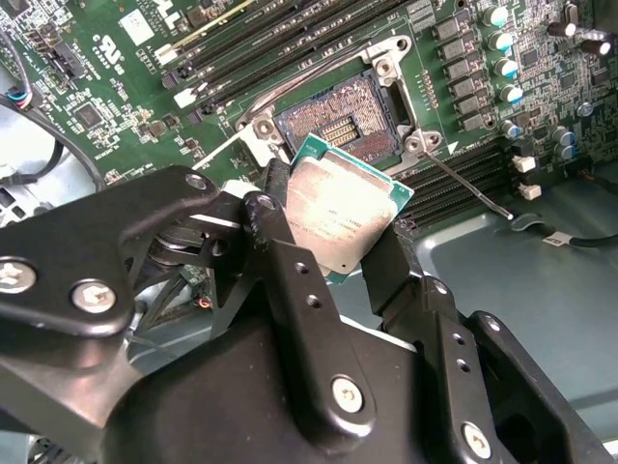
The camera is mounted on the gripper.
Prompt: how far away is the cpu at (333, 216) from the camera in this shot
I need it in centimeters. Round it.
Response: 14 centimeters

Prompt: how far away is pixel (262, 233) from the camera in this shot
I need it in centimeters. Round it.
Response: 10 centimeters

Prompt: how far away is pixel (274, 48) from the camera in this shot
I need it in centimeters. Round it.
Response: 19 centimeters

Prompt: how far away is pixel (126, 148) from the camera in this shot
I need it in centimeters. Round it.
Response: 22 centimeters

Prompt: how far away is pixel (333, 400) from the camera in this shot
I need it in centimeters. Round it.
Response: 6 centimeters

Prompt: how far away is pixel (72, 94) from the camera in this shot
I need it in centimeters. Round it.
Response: 21 centimeters

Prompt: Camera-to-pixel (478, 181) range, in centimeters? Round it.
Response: 24 centimeters

